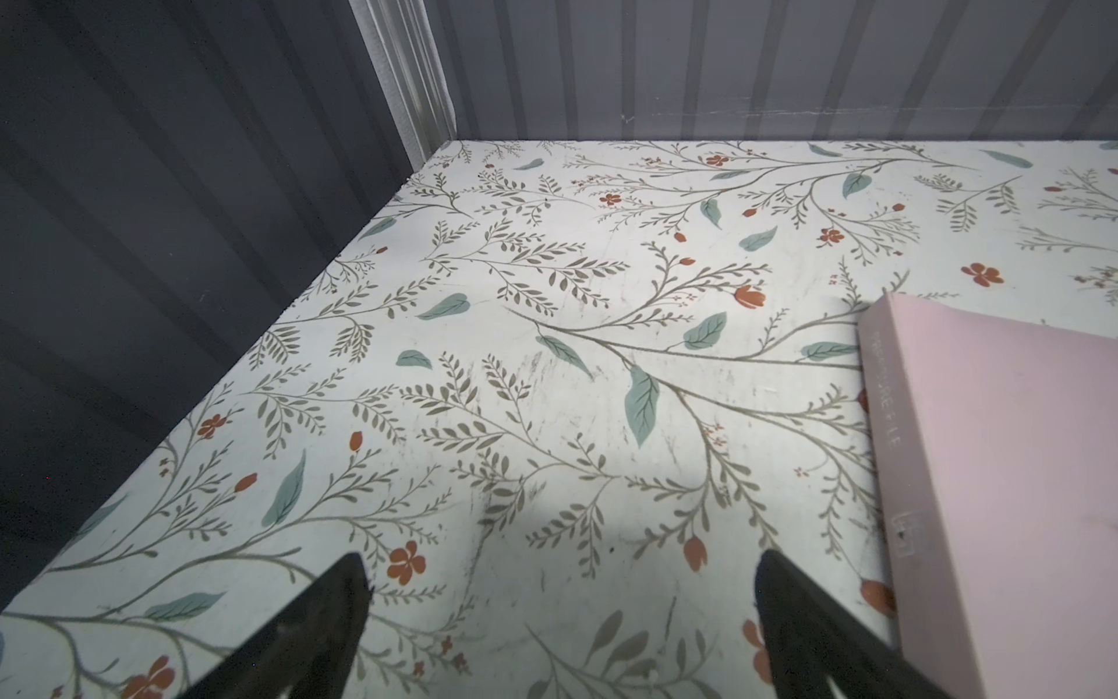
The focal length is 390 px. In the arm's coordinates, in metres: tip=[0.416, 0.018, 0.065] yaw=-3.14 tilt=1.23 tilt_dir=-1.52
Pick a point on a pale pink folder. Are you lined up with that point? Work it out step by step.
Pale pink folder: at (991, 394)
Going straight down, the gripper lands at: (576, 624)
Offset right in the picture ~ 0.158 m
Offset up in the picture ~ 0.060 m
Picture right, in the arm's axes = (cos(yaw), sin(yaw)) = (cos(-3.14), sin(-3.14)) = (-1.000, -0.002)
Picture up, in the arm's axes = (-sin(yaw), cos(yaw)) = (0.002, -1.000)
Move = offset right * picture right + offset up * picture up = 0.158 * (-1.000, -0.002) + 0.060 * (0.002, -1.000) = (-0.158, -0.060) m
Target = tip + move = (0.416, 0.018) + (-0.158, -0.060) = (0.258, -0.042) m
Distance to move = sqrt((-0.158)**2 + (-0.060)**2) = 0.169 m
Lined up (within 0.02 m)? 0.169 >= 0.02, so no
